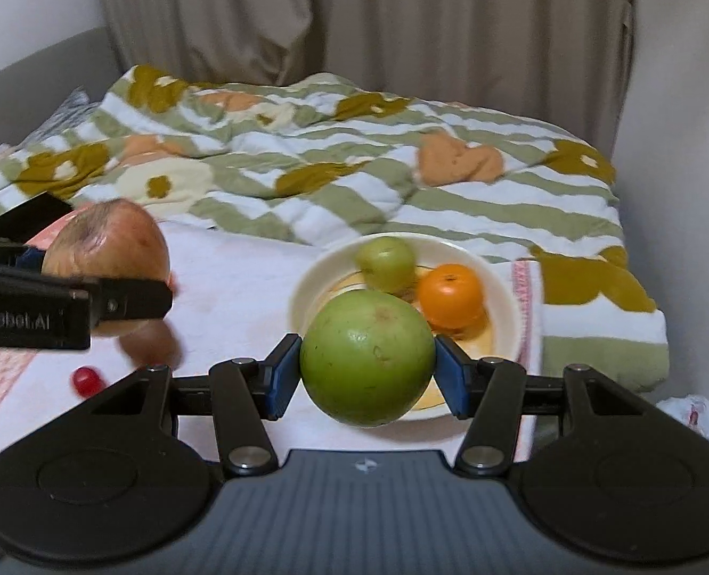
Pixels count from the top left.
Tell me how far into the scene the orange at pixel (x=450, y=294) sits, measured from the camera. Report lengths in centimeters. 32 centimeters
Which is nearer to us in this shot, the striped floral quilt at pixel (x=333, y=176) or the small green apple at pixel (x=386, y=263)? The small green apple
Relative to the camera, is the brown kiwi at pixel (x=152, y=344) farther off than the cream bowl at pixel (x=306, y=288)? No
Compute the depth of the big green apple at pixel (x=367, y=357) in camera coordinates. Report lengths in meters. 0.11 meters
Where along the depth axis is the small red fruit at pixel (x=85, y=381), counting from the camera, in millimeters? 288 millimeters
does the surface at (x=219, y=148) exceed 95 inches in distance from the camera No
